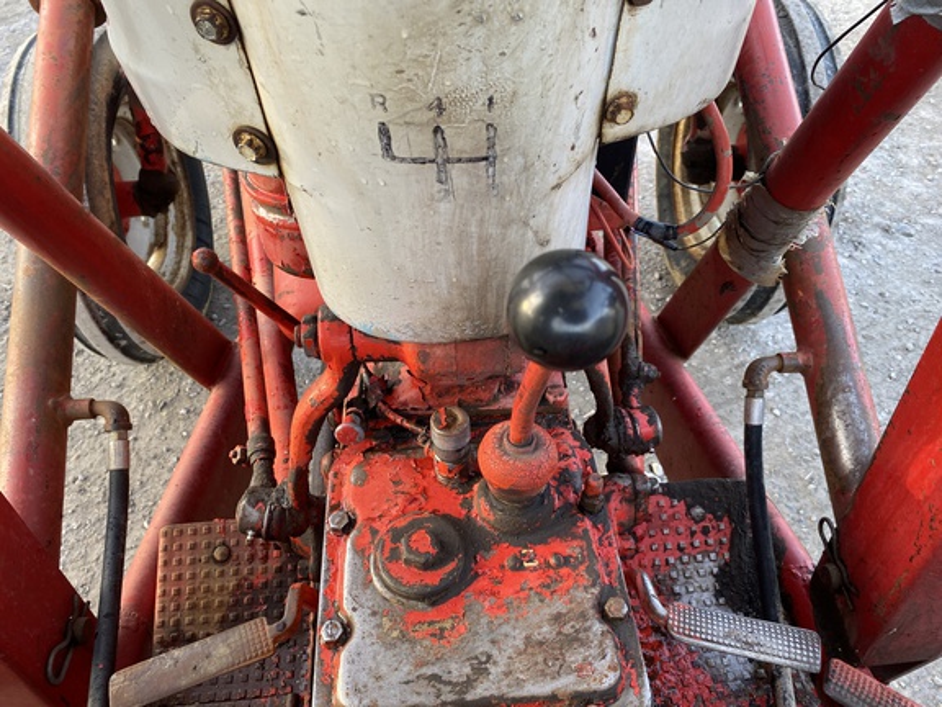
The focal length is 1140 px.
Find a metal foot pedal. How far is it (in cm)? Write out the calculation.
Pixel: (731, 630)
Edges: (638, 596), (820, 660)
Size in pixels = sqrt((820 - 638)^2 + (660 - 596)^2) = 193 px
Real size: about 20.8 cm
Depth = focal length * real size / size in pixels = 1140 * 20.8 / 193 = 122.9 cm
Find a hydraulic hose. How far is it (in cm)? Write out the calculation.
Pixel: (761, 521)
Edges: (751, 398), (771, 619)
Size in pixels = sqrt((771 - 751)^2 + (619 - 398)^2) = 222 px
Real size: about 26.5 cm
Depth = focal length * real size / size in pixels = 1140 * 26.5 / 222 = 136.1 cm
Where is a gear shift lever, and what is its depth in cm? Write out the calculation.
Pixel: (553, 339)
Edges: (501, 499), (586, 254)
Size in pixels = sqrt((586 - 501)^2 + (499 - 254)^2) = 259 px
Real size: about 21.5 cm
Depth = focal length * real size / size in pixels = 1140 * 21.5 / 259 = 94.6 cm
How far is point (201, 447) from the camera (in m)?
1.724
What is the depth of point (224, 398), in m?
1.795
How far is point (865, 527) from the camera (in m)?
1.300
